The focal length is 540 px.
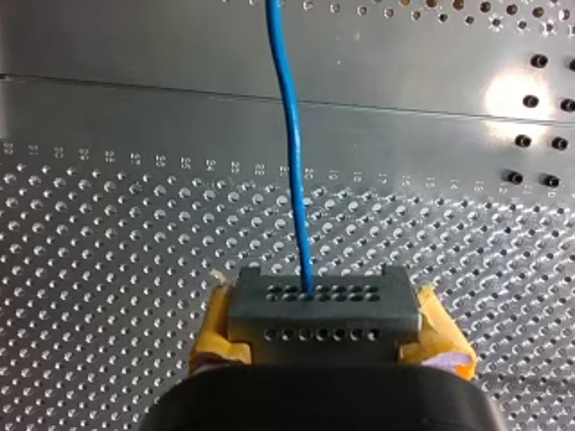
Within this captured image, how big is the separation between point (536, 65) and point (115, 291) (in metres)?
0.388

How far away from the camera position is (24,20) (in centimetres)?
41.7

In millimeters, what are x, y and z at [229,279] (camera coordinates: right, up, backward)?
(-50, -55, -469)

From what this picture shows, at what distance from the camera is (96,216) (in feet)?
1.501

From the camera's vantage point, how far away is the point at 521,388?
489mm

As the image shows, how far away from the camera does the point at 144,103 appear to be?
0.430 meters

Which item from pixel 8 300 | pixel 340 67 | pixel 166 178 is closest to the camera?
pixel 340 67

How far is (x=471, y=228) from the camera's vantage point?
1.468 feet

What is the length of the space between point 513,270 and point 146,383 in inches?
13.51

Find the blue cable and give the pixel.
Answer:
[290, 135]

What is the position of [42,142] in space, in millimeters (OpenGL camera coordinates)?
(-194, 57, -442)

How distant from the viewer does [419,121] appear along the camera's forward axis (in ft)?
1.393

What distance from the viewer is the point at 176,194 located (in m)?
0.449

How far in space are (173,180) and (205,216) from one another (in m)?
0.039

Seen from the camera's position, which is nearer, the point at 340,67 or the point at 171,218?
the point at 340,67

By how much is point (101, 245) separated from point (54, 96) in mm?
124

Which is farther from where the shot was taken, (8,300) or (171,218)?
(8,300)

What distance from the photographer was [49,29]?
418 millimetres
